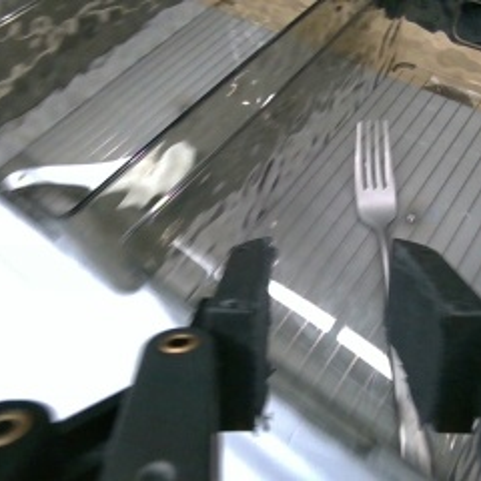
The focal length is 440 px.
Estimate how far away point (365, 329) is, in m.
0.222
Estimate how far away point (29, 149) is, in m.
0.305
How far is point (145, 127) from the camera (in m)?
0.309
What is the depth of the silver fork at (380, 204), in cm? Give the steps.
True size ~ 2.3 cm
Edge pixels: (358, 206), (396, 204)
Size in the image = sqrt((396 - 358)**2 + (206 - 204)**2) = 38 px
Depth = focal length * true size / size in the image = 440 * 2.3 / 38 = 26.6 cm
